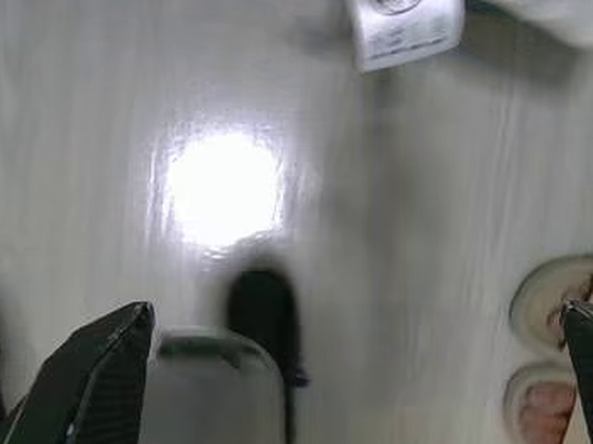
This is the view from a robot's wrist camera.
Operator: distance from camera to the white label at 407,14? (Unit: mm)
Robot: It's 281 mm away.
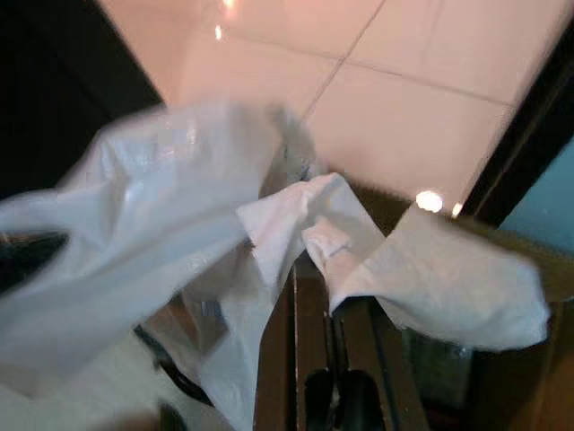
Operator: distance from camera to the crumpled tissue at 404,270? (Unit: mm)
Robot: It's 82 mm away.
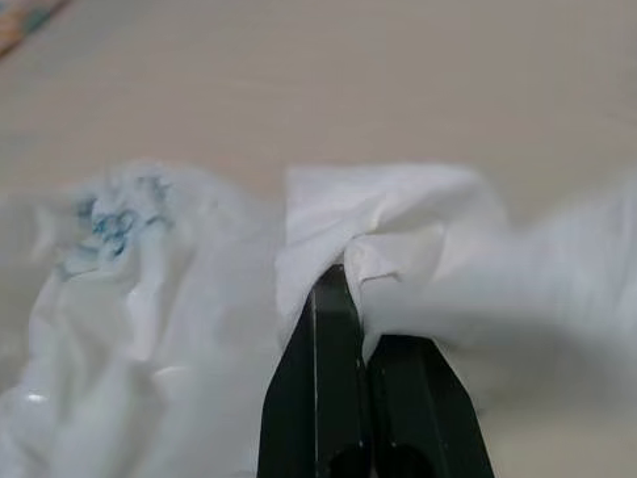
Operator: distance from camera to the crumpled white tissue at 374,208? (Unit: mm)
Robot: It's 113 mm away.
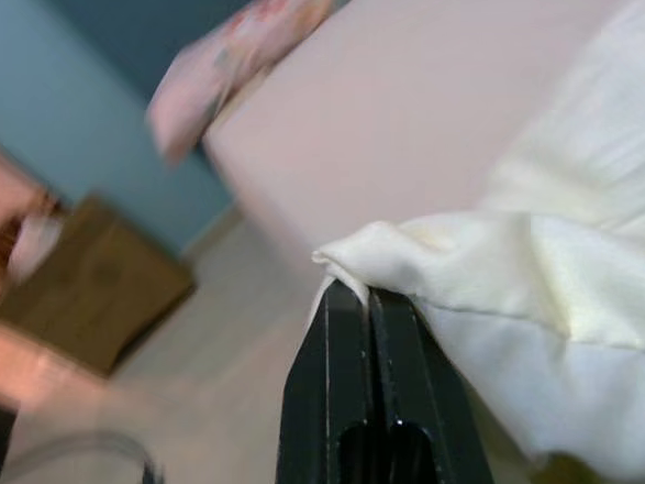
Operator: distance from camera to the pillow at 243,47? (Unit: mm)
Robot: It's 913 mm away.
